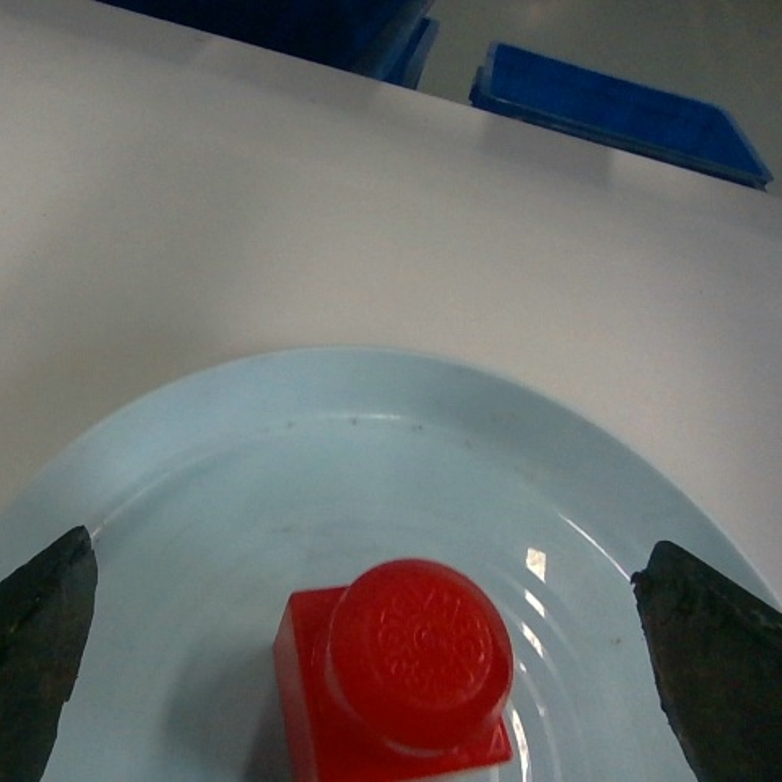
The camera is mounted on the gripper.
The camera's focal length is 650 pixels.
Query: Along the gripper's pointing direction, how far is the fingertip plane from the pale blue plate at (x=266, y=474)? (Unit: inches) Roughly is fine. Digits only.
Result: 2
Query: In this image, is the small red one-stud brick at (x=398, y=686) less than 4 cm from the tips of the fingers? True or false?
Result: True
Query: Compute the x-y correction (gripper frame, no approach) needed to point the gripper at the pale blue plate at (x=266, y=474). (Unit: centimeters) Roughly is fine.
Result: left: 2, then down: 3
